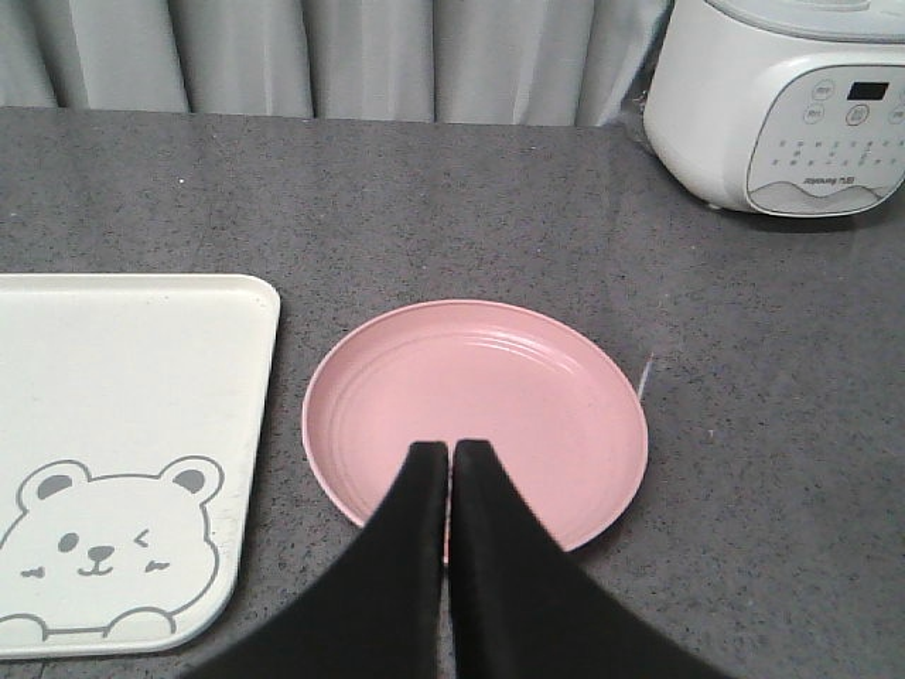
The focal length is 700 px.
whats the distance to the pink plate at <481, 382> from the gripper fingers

Measured from the fingertips, the pink plate at <481, 382> is 33.2 cm away.

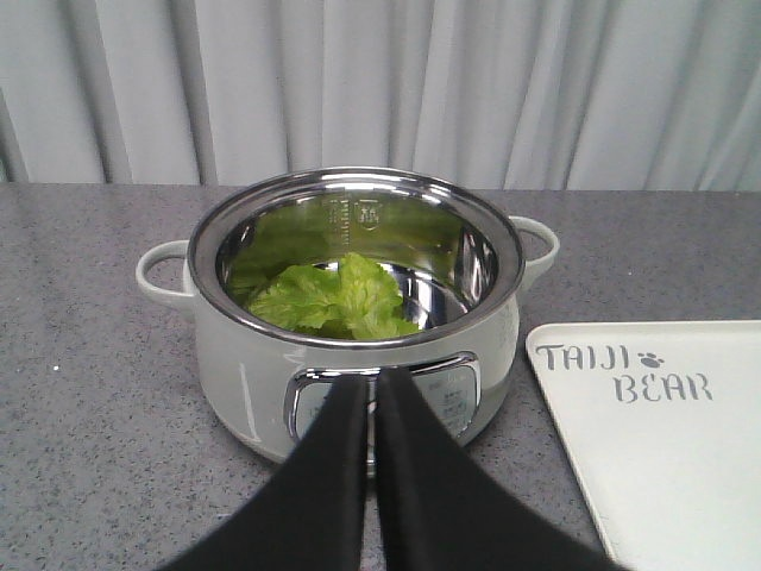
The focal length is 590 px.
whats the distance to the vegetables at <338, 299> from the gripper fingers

Measured from the fingertips, the vegetables at <338, 299> is 35.7 cm away.

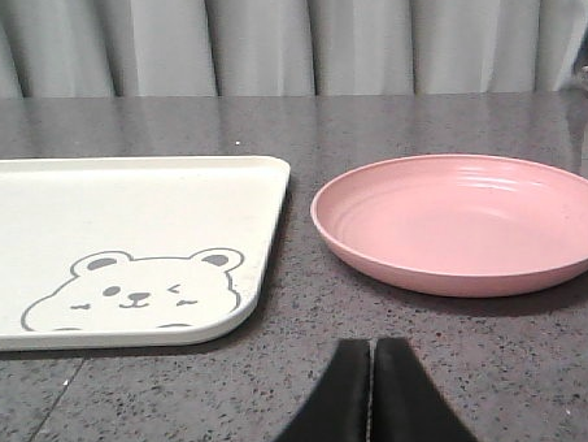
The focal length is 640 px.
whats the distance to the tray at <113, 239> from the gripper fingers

Measured from the fingertips, the tray at <113, 239> is 35.8 cm away.

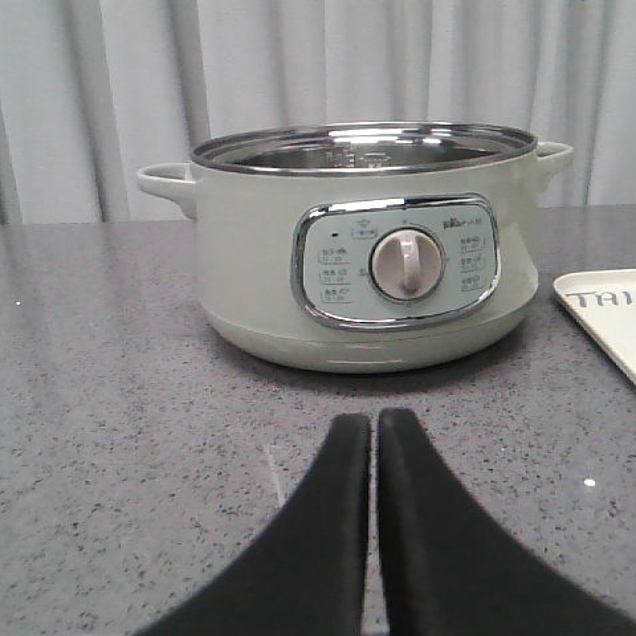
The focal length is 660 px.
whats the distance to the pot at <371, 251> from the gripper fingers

Measured from the fingertips, the pot at <371, 251> is 24.1 cm away.

